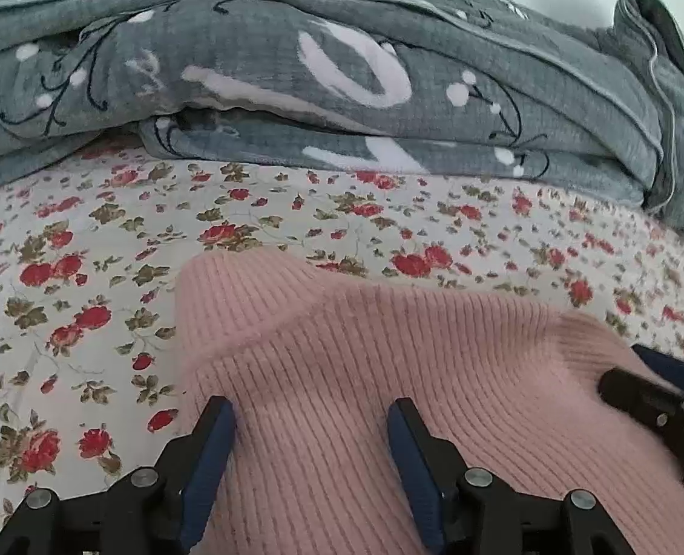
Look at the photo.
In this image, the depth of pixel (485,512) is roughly 6.1cm.
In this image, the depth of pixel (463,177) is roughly 32.0cm.
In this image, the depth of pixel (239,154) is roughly 27.6cm.
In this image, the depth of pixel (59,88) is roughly 19.7cm.
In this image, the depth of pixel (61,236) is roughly 19.8cm.
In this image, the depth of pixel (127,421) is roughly 12.0cm.
